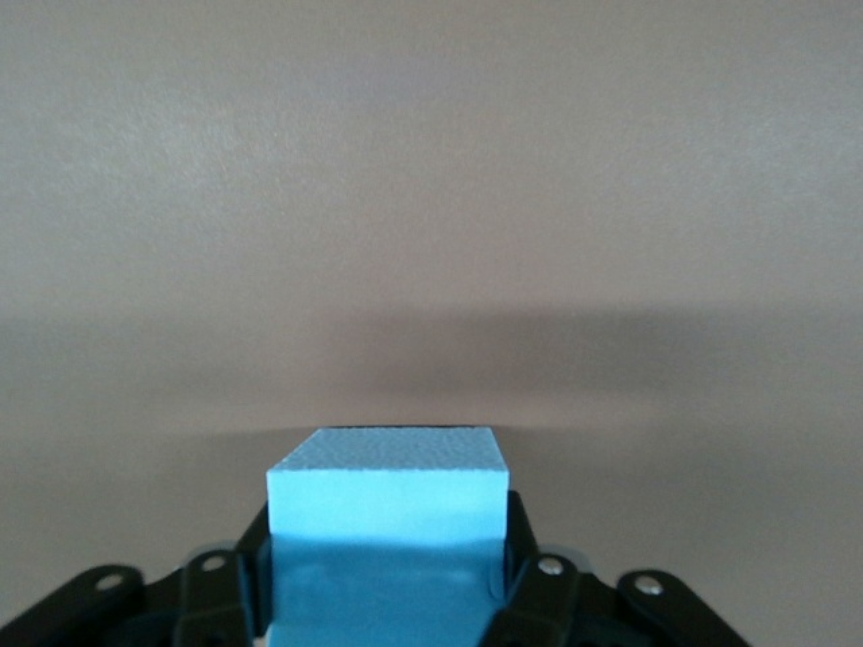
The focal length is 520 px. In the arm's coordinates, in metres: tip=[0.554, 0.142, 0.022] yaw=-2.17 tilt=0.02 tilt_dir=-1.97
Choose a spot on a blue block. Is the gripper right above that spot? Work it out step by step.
Blue block: pixel (389, 492)
Where the gripper would land: (400, 515)
Error right in the picture ≈ -0.001 m
Error up in the picture ≈ 0.022 m
Picture right, in the arm's axes = (cos(yaw), sin(yaw)) = (cos(-2.17), sin(-2.17)) = (-0.564, -0.826)
Picture up, in the arm's axes = (-sin(yaw), cos(yaw)) = (0.826, -0.564)
Move = error right × picture right + error up × picture up = -0.001 × (-0.564, -0.826) + 0.022 × (0.826, -0.564) = (0.019, -0.012) m
New position = tip + move = (0.554, 0.142) + (0.019, -0.012) = (0.573, 0.130) m
Distance to move = √(0.019² + (-0.012)²) = 0.022 m
Lined up (within 0.02 m)? 0.022 ≥ 0.02, so no
